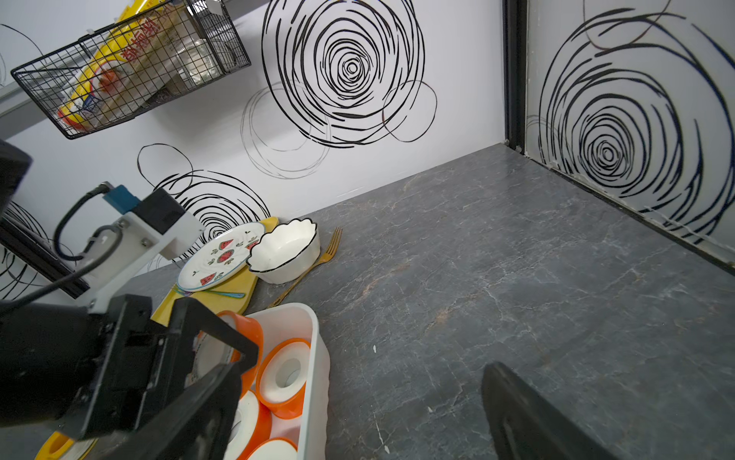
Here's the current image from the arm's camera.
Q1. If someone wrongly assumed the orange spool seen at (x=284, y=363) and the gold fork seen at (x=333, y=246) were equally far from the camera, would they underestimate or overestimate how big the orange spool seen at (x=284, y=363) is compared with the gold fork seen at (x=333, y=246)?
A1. overestimate

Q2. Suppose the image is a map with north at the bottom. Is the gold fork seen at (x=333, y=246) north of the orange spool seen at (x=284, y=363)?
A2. no

